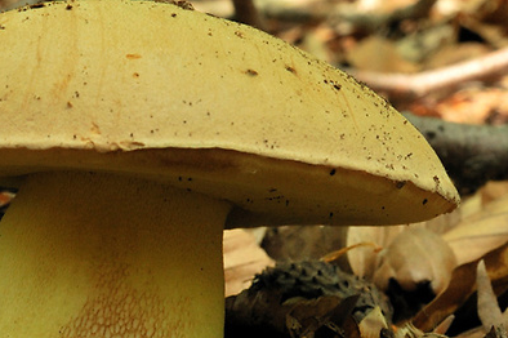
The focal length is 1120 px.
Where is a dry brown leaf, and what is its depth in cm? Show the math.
Position in the image: (415, 261)
Endpoints: (377, 266), (454, 256)
Span in the image = √((454 − 377)² + (266 − 256)²) = 78 px
Real span ≈ 2.0 cm
Distance = focal length × real span / span in the image = 1120 × 2.0 / 78 = 28.7 cm
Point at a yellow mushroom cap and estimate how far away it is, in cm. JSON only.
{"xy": [156, 118], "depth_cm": 18.4}
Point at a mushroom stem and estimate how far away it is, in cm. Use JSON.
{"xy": [83, 334], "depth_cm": 21.4}
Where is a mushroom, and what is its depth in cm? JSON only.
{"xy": [125, 216], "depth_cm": 21.4}
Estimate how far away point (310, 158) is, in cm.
18.7
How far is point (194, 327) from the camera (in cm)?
22.2
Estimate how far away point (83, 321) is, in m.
0.214
